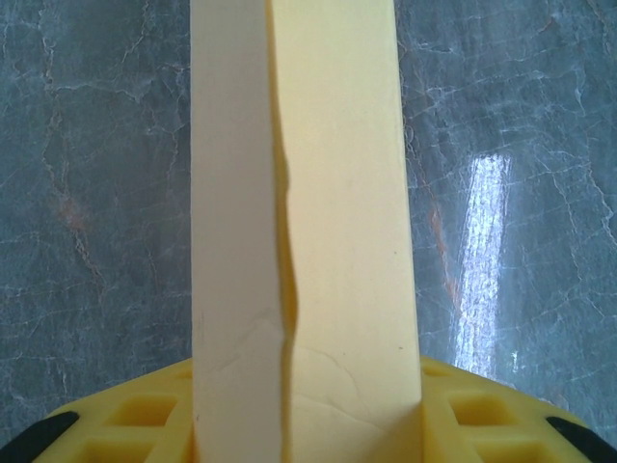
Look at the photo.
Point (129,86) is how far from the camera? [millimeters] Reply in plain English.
From where the picture was taken, point (129,86) is about 181 millimetres away.
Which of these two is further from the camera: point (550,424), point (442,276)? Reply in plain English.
In terms of distance to the camera, between point (550,424) and point (442,276) the larger belongs to point (442,276).
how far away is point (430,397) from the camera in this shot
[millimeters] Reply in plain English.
As far as I can tell, point (430,397) is 69 millimetres from the camera.
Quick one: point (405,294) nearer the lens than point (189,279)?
yes
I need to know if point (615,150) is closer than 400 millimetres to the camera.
yes
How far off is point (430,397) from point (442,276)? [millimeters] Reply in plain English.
Measured in 3D, the distance from point (442,276) to point (430,397) is 114 millimetres.
